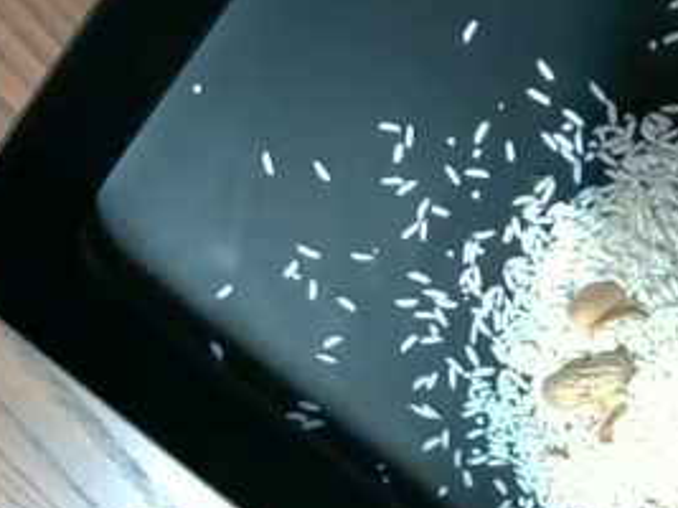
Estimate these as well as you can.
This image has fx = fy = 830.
Taking depth into account, what's the distance between the point at (293, 410) and the point at (610, 382)? Tell me briefly.
I get 9 cm.
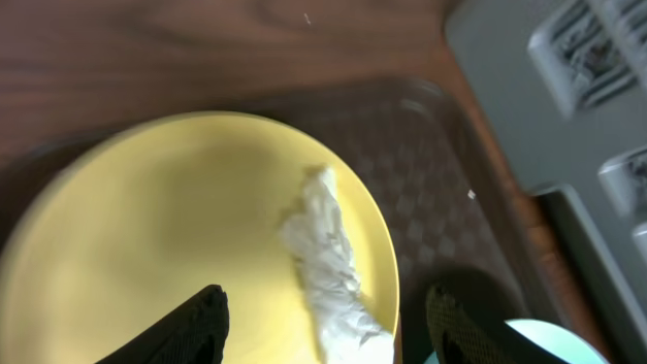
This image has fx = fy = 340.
Taking depth into account, what's the distance between the point at (181, 177) and the point at (629, 63)? Tell me briefly.
I get 26 cm.
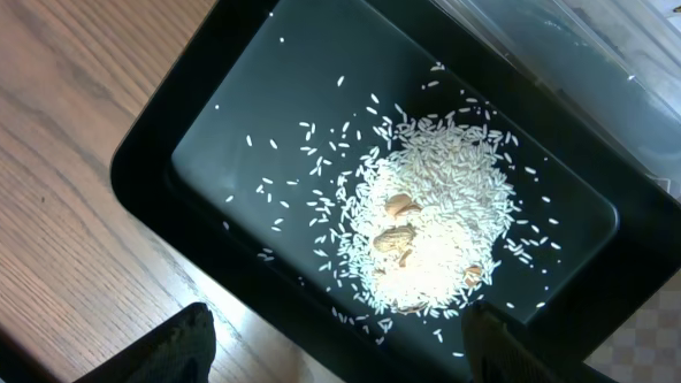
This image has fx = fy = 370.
Taking depth into account, what's the distance between the point at (222, 224) and the point at (269, 295)? Tell me briefly.
I get 6 cm.
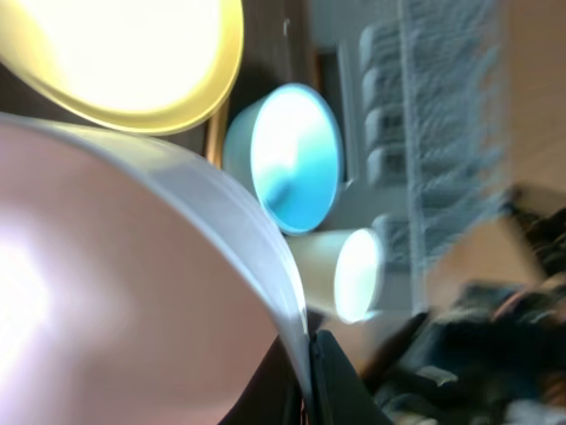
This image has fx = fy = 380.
Taking depth into account, what's the distance between the point at (188, 37) and the point at (139, 404)? Tell me briefly.
I get 24 cm.
